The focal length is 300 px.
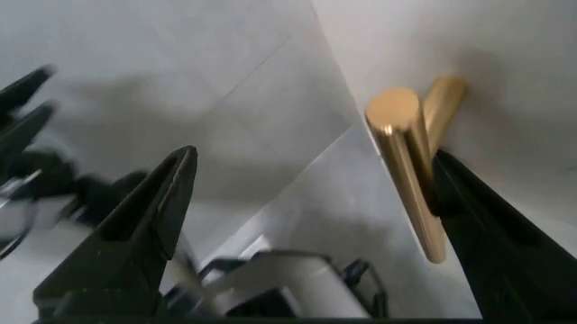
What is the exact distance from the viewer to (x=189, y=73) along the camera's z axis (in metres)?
0.595

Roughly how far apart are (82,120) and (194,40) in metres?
0.265

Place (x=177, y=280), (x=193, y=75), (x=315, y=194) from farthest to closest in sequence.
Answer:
(x=315, y=194) → (x=193, y=75) → (x=177, y=280)

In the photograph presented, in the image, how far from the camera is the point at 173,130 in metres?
0.663

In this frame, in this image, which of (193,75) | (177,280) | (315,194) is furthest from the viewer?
(315,194)

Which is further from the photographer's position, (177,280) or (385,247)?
(385,247)

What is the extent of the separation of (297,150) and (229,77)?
337 mm

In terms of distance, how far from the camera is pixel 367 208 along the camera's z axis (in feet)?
2.731

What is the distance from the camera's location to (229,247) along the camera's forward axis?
1068mm

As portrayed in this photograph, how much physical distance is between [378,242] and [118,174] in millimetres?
666

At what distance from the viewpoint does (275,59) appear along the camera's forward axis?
0.666 metres

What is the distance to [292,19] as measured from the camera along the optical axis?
62.2 cm

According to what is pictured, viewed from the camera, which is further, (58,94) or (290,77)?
(290,77)

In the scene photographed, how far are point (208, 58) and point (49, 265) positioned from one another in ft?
2.027

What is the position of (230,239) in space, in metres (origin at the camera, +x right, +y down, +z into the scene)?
(-0.203, 0.277, 1.041)

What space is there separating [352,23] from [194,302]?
0.452m

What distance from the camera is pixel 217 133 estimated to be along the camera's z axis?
0.718 metres

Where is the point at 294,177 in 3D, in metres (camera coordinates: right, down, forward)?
(0.023, 0.053, 0.975)

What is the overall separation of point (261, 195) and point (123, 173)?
41.2 cm

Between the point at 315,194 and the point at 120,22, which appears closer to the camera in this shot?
the point at 120,22

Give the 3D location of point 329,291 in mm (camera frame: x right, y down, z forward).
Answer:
(79, 245, 553)

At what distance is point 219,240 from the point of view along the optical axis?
100.4 centimetres

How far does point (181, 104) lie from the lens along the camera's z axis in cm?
63.1
